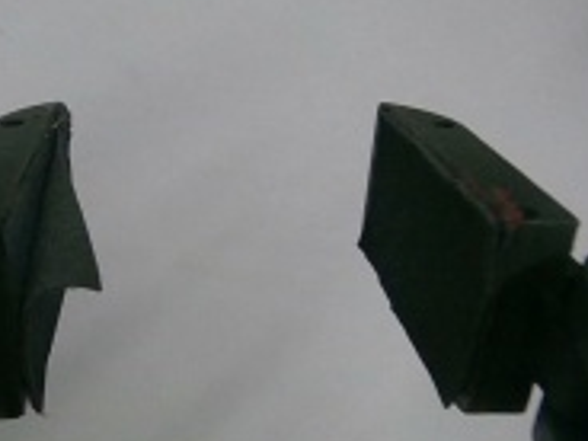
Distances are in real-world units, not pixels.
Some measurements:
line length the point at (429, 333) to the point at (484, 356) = 1 cm.
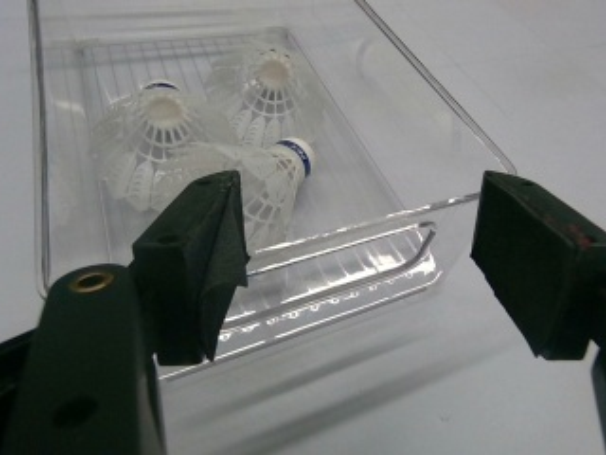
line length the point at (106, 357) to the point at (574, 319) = 8 cm.
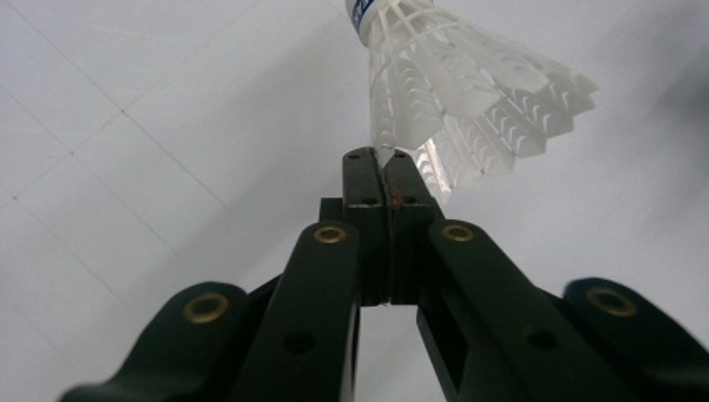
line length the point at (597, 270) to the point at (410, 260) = 25 cm.
